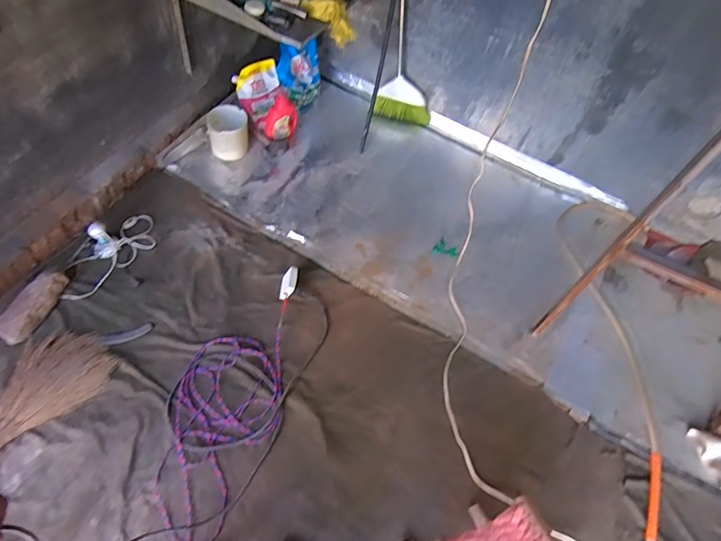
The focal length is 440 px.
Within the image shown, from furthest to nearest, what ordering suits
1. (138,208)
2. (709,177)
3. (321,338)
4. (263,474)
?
1. (709,177)
2. (138,208)
3. (321,338)
4. (263,474)

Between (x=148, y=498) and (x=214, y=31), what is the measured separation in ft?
4.989

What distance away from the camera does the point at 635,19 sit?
1.495m

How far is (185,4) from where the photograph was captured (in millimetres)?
1356

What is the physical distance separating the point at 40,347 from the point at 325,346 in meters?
0.860

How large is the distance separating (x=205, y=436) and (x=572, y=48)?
176.8 cm

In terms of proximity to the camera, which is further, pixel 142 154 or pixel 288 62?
pixel 288 62

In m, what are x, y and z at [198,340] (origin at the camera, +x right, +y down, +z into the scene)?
(-0.520, 0.224, 1.347)

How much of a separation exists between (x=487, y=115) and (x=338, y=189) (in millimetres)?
702

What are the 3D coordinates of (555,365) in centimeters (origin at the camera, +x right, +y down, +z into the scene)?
(63.1, 31.3, 151.4)

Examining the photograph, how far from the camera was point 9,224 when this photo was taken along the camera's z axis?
1232mm

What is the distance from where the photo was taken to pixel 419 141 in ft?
6.529

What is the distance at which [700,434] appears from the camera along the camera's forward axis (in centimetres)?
143.4

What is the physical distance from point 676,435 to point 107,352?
68.43 inches

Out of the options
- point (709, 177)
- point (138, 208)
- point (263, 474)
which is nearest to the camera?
point (263, 474)

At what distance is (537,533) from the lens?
95.6 centimetres

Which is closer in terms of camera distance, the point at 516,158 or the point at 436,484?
the point at 436,484

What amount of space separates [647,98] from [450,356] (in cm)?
112.7

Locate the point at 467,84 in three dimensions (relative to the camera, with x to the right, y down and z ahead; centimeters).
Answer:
(43.0, -76.7, 186.2)

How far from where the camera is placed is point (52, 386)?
1.164m

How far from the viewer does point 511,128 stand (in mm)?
1908

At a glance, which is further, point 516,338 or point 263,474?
point 516,338

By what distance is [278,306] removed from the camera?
143.2 centimetres
